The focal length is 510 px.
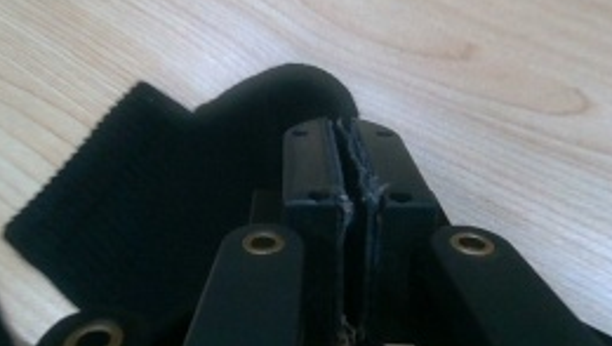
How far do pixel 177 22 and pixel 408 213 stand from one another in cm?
15.7

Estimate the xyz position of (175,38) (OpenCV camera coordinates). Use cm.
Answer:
(-5.2, -5.3, 19.9)

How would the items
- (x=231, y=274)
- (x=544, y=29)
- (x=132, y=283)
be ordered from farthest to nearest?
(x=544, y=29)
(x=132, y=283)
(x=231, y=274)

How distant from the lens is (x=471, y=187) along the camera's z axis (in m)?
0.169

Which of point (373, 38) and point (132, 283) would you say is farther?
point (373, 38)

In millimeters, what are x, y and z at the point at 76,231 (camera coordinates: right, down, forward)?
(-76, 19, 168)

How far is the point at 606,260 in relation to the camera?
158 mm

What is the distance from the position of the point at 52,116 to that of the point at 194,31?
0.207 feet

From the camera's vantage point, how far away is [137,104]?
0.601ft

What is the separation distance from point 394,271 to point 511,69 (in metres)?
0.130

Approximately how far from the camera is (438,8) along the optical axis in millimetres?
196

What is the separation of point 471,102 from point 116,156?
12.6 centimetres

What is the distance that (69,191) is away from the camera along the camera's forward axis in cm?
17.4

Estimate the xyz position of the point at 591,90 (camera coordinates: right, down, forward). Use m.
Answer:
(0.099, -0.029, 0.179)

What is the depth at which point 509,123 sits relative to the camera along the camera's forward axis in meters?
0.176

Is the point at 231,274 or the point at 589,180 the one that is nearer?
the point at 231,274

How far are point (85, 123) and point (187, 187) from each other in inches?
2.04

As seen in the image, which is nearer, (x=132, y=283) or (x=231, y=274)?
(x=231, y=274)

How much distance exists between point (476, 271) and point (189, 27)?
0.545 ft

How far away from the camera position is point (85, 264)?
0.164 m

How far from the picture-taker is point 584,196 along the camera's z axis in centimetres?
16.6

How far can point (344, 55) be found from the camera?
0.191 metres

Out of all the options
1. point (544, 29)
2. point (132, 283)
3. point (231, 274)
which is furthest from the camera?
point (544, 29)
